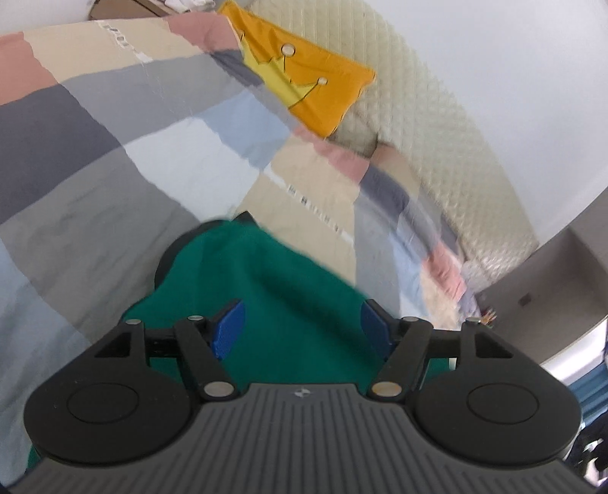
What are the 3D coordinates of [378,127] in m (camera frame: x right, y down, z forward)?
(0.289, -0.437, 1.025)

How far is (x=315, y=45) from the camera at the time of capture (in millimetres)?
836

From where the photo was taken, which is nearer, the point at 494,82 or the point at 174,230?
the point at 174,230

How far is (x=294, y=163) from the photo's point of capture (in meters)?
0.593

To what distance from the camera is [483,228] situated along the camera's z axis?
115.6 centimetres

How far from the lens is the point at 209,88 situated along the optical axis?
1.698 ft

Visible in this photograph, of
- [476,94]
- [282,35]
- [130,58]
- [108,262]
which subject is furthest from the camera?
[476,94]

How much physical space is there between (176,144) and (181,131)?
0.039 m

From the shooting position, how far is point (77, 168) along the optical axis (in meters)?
0.211

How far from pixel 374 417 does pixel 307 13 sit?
1200 millimetres

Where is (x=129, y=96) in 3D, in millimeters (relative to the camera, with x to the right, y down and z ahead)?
(-261, -213, 326)

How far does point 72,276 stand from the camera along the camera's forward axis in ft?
0.546

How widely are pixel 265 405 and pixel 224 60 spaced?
803mm

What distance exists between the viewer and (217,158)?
0.412 m

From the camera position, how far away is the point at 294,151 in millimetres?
625

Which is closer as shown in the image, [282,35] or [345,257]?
[345,257]

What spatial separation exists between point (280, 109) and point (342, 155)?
0.223 meters

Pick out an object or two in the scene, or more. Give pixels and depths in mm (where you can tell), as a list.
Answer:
- green garment [274, 296]
- bed [76, 160]: 213 mm
